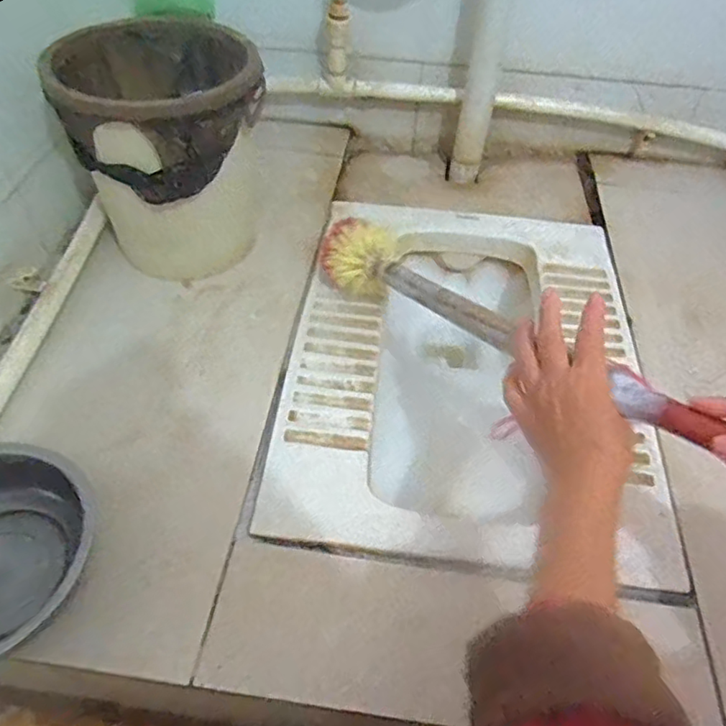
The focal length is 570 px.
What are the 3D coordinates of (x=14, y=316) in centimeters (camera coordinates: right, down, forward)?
(-40.8, -5.4, 67.1)

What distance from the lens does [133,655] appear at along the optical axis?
1.500 ft

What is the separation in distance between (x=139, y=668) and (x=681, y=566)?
479 millimetres

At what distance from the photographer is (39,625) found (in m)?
0.453

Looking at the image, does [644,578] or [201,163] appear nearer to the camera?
[644,578]

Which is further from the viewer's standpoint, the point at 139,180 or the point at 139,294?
the point at 139,294

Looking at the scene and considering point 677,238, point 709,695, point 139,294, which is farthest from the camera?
point 677,238

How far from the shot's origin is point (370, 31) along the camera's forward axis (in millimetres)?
927

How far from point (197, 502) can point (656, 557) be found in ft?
1.416

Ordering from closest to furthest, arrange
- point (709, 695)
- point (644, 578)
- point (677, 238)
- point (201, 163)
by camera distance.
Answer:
1. point (709, 695)
2. point (644, 578)
3. point (201, 163)
4. point (677, 238)

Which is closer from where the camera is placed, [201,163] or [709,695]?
[709,695]

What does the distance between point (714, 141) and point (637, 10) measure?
0.243 meters

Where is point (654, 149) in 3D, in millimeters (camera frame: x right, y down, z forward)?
(497, -365, 975)

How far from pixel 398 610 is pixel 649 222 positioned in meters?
0.707

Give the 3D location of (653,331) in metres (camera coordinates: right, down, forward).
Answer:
(0.366, -0.039, 0.722)

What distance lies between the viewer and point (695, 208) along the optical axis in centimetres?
89.1

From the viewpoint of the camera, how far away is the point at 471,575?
0.510m

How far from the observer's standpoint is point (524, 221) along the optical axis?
85.4 centimetres

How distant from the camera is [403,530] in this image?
54.4cm

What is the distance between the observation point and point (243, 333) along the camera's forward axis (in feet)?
2.254

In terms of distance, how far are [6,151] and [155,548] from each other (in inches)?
19.28

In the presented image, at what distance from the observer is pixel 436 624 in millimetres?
492

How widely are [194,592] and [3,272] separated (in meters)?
0.442
